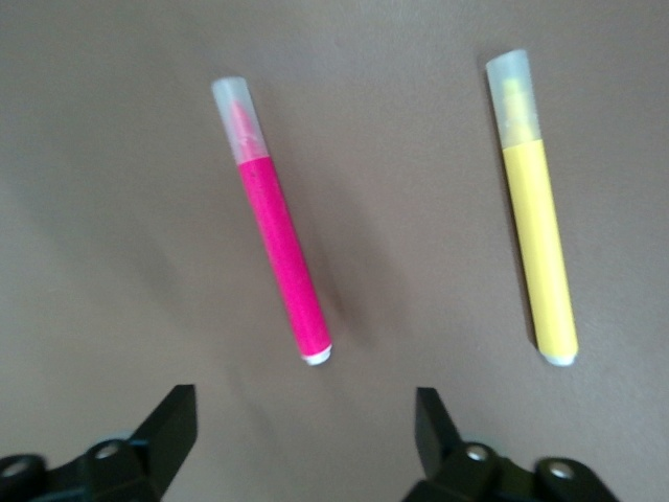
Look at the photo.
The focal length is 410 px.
Question: Which one is more distant from the lens: pixel (513,75) or pixel (93,103)? Tell me briefly.
Answer: Pixel (93,103).

Question: If you measured straight from pixel (16,156) to pixel (415,459) with a ruler, what would you get (inches)? Roughly is fine. Tell me briefly.
Answer: My estimate is 10 inches.

Question: I want to know how far pixel (337,118) is from the camera. [inches] Roughly is fine. Tell me briefly.
Answer: 7 inches from the camera.

Question: Camera distance of pixel (16,156) (inches)? Roughly is fine. Tell me briefly.
Answer: It's about 8 inches away.

Question: How much distance separates the camera from pixel (201,111) (inches)? Roughly is fine. Tell me briefly.
Answer: Roughly 7 inches from the viewpoint.

Question: How far back from the lens is pixel (415,459) (inches)? Roughly is fine. Tell me briefly.
Answer: Around 8 inches.

Question: i need the depth for pixel (298,181)
[inches] Roughly is fine. Tell me briefly.
Answer: Roughly 7 inches from the viewpoint.

